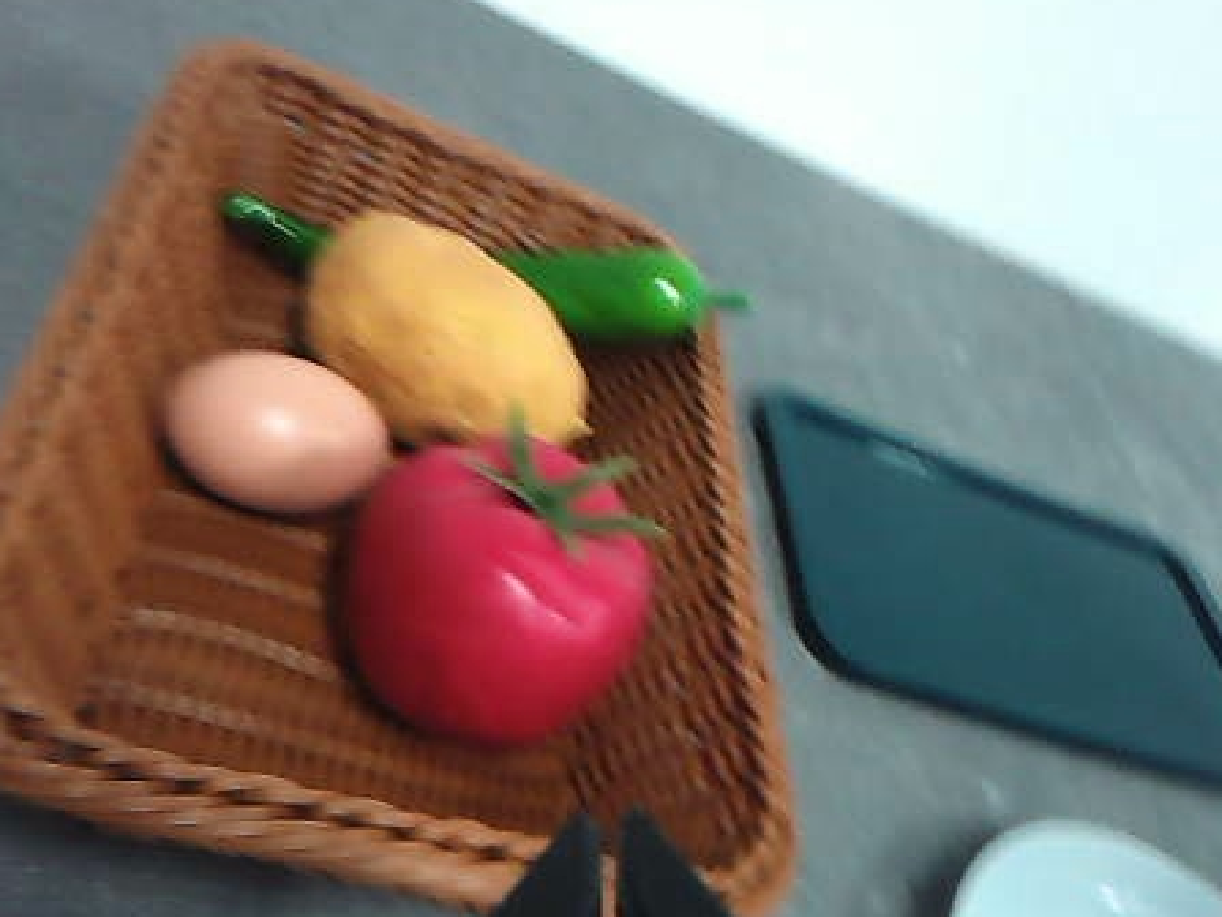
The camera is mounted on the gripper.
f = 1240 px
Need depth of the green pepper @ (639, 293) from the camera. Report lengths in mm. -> 416 mm
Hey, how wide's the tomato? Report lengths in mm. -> 75 mm
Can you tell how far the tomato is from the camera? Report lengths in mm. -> 286 mm
